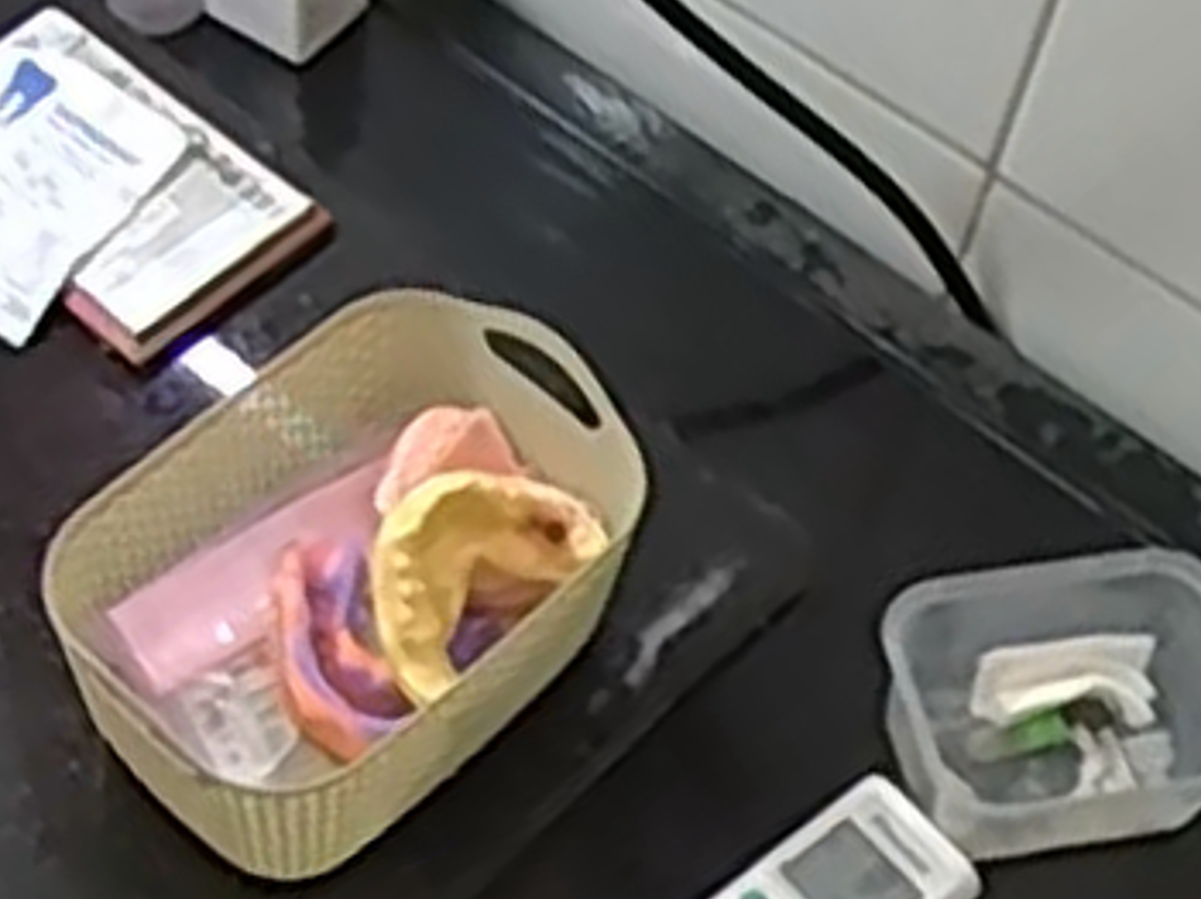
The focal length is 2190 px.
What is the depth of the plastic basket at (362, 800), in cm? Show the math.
Edges: (114, 755), (602, 382)
Real span ≈ 18.6 cm
Span in the image = sqrt((602 - 114)^2 + (755 - 382)^2) = 614 px
Depth = focal length * real span / span in the image = 2190 * 18.6 / 614 = 66.3 cm
